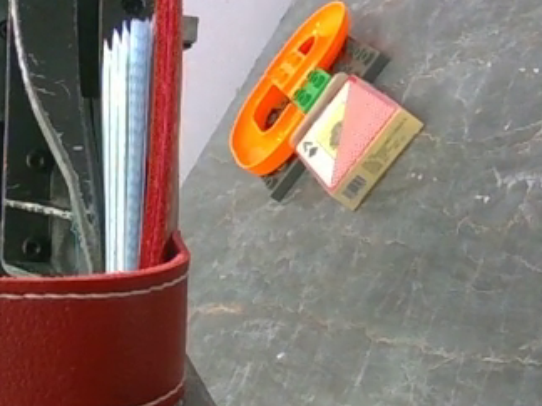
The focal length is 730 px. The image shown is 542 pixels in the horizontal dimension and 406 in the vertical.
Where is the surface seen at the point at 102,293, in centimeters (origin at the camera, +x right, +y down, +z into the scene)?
(-2.1, 1.1, 9.0)

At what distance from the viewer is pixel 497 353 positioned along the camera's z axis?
0.31 meters

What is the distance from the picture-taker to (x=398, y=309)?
1.238 ft

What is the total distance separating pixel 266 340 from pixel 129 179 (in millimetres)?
371

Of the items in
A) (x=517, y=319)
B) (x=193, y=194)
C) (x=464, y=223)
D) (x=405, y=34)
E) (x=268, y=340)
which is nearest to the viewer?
(x=517, y=319)

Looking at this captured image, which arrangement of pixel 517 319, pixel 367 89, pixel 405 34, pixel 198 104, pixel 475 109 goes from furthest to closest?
1. pixel 198 104
2. pixel 405 34
3. pixel 367 89
4. pixel 475 109
5. pixel 517 319

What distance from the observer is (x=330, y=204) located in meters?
0.49

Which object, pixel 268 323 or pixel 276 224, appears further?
pixel 276 224

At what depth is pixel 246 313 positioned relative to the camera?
0.51 metres

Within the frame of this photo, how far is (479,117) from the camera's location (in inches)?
16.29

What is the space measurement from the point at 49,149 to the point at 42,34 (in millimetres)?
37

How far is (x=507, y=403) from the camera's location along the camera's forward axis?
29.3 centimetres

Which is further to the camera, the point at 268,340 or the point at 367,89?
the point at 367,89

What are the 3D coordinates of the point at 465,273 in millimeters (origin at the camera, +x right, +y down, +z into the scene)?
(89, 34, 355)

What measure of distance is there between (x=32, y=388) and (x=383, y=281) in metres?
0.33

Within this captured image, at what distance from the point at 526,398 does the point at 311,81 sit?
314 millimetres

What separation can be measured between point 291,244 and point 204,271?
0.12m

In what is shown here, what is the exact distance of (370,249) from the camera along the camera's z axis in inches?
16.79

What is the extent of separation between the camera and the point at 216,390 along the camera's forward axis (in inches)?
18.85

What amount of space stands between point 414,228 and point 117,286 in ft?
1.08

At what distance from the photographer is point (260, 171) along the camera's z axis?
56.6cm

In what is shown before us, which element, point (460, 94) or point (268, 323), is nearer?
point (460, 94)

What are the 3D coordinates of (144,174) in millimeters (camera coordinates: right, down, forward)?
(-19, -4, 105)
